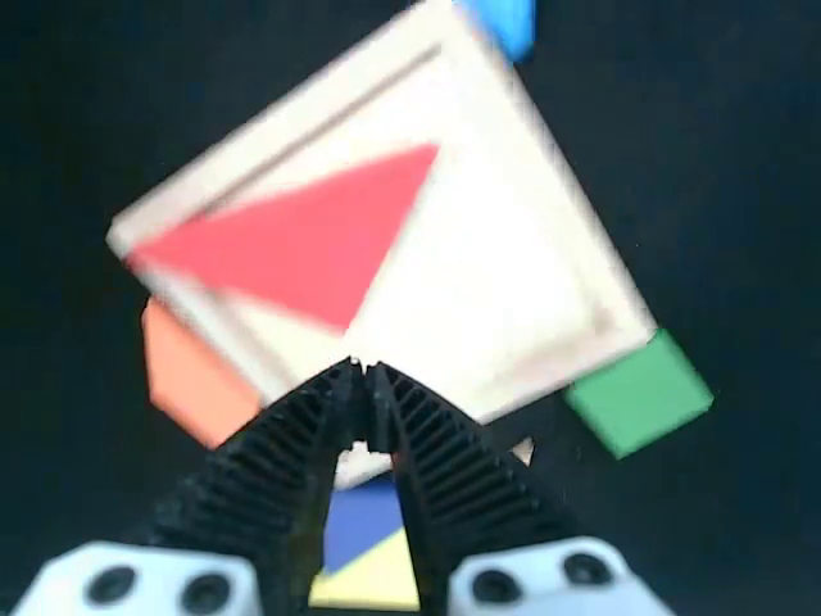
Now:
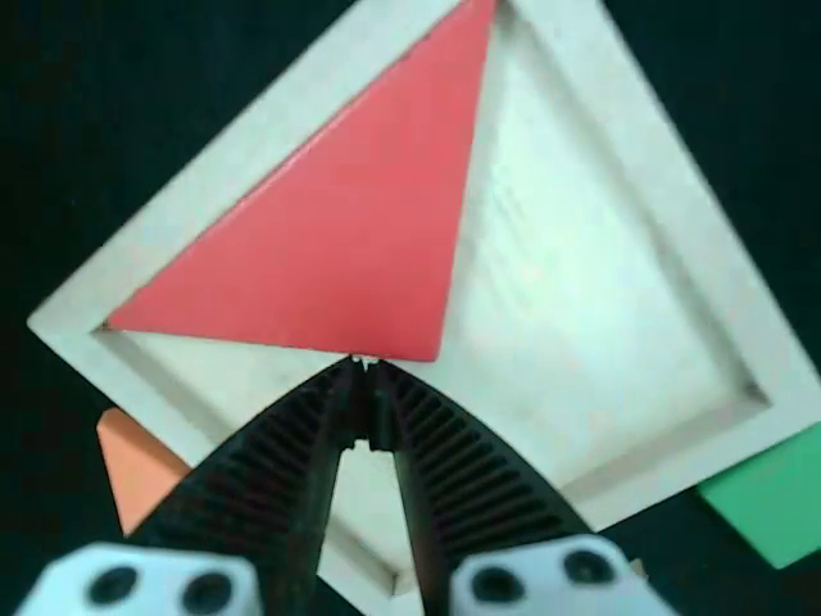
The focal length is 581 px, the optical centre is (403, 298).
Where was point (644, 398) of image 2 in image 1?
[536, 322]
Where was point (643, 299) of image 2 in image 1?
[536, 250]
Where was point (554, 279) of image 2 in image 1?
[476, 231]
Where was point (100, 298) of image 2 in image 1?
[159, 219]
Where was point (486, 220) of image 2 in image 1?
[432, 185]
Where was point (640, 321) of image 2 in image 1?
[534, 265]
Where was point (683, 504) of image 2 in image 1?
[565, 411]
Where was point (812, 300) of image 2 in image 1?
[655, 262]
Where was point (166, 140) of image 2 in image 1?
[214, 112]
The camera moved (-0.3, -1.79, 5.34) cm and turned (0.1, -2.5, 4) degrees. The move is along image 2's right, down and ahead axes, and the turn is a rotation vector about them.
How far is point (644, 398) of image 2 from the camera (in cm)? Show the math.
Match in image 1: (536, 322)
Lens distortion: small
Corrected for the turn = (536, 322) rotated by (-0.1, 2.5, -4) degrees = (564, 313)
Shift in y = 313 - 398 = -85 px
Pixels from centre = 313 - 298 = 15 px
Depth = (focal length * move down - pixels from centre * move ahead) / shift = (581 * (-1.79) - 15 * 5.34) / (-85) = (-1039.99 - 80.1) / (-85) = -1120.09 / (-85) = 13.2 cm
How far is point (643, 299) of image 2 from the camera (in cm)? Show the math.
Match in image 1: (536, 250)
Lens distortion: small
Corrected for the turn = (536, 250) rotated by (-0.1, 2.5, -4) degrees = (559, 240)
Shift in x = 559 - 643 = -84 px
Pixels from centre = 559 - 403 = 156 px
Depth = (focal length * move right - pixels from centre * move ahead) / shift = (581 * (-0.3) - 156 * 5.34) / (-84) = (-174.3 - 833.04) / (-84) = -1007.34 / (-84) = 12.0 cm
